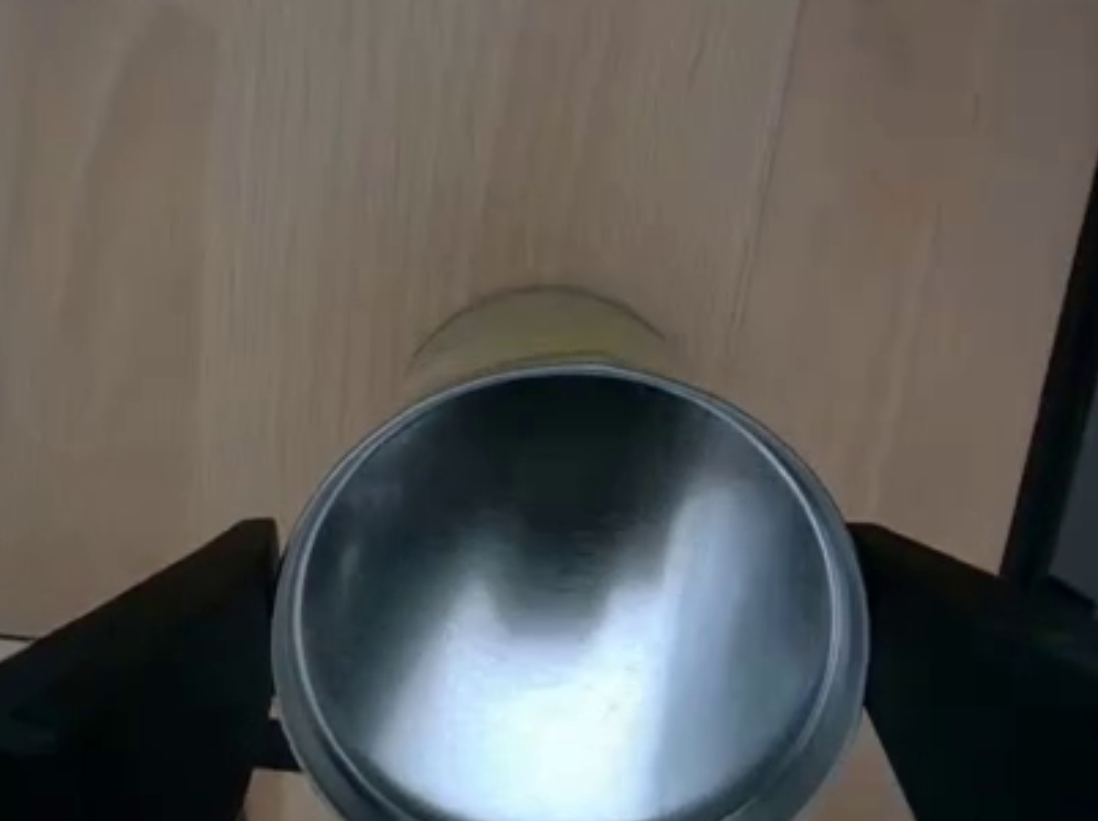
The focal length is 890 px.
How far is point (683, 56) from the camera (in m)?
0.177
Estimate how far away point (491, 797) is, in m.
0.108
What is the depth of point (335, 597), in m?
0.102
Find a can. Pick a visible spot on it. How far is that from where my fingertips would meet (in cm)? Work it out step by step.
Where the fingertips would meet: at (578, 574), depth ≈ 11.0 cm
Can: at (568, 636), depth ≈ 10.8 cm
Forward = object depth - fingertip depth = 10.8 - 11.0 = -0.2 cm
Right of the fingertips ≈ -0.1 cm
Down from the fingertips ≈ 0.7 cm
Total distance = sqrt(forward^2 + right^2 + down^2) = sqrt((-0.2)^2 + (-0.1)^2 + 0.7^2) = 0.7 cm
